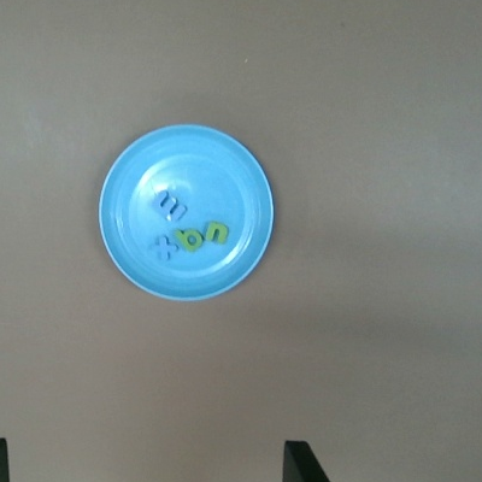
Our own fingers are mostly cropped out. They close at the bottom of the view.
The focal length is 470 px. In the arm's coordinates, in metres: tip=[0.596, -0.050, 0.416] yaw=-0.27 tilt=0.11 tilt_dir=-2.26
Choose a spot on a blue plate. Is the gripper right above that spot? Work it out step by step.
Blue plate: pixel (206, 165)
Going straight down, the gripper lands at: (181, 278)
Offset right in the image ≈ 0.032 m
Offset up in the image ≈ 0.133 m
Image right, in the arm's axes = (cos(yaw), sin(yaw)) = (cos(-0.27), sin(-0.27)) = (0.964, -0.267)
Image up, in the arm's axes = (-sin(yaw), cos(yaw)) = (0.267, 0.964)
Move = offset right × image right + offset up × image up = 0.032 × (0.964, -0.267) + 0.133 × (0.267, 0.964) = (0.066, 0.120) m
Goal = tip + move = (0.596, -0.050) + (0.066, 0.120) = (0.662, 0.070) m
Distance to move = √(0.066² + 0.120²) = 0.137 m
Lined up (within 0.02 m)? 0.137 ≥ 0.02, so no
